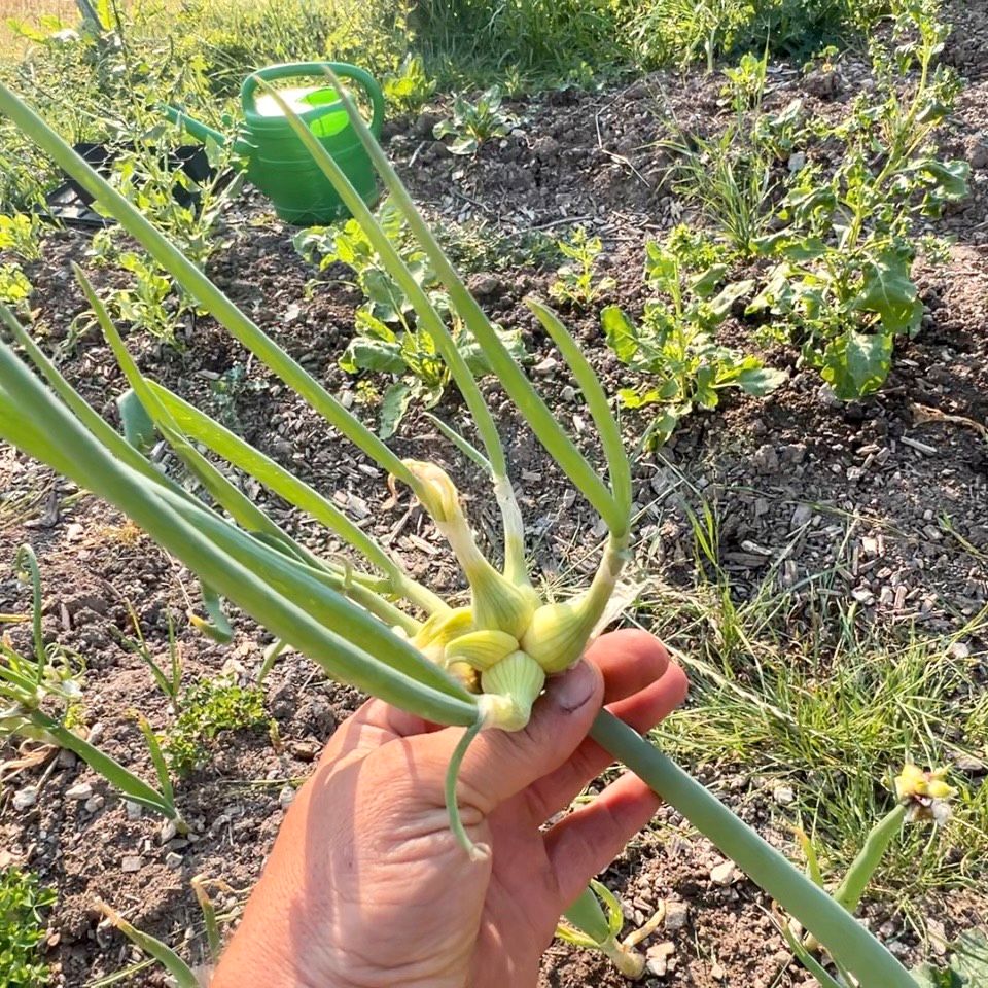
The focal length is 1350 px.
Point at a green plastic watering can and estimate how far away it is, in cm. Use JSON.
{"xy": [285, 146], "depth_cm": 238.4}
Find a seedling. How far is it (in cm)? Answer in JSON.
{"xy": [683, 338], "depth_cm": 189.7}
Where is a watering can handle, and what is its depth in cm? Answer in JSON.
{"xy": [317, 72], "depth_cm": 227.1}
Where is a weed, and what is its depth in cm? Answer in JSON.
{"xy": [395, 318], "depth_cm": 208.5}
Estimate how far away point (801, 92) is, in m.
2.513
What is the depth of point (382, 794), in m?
1.322
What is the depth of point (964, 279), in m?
2.026
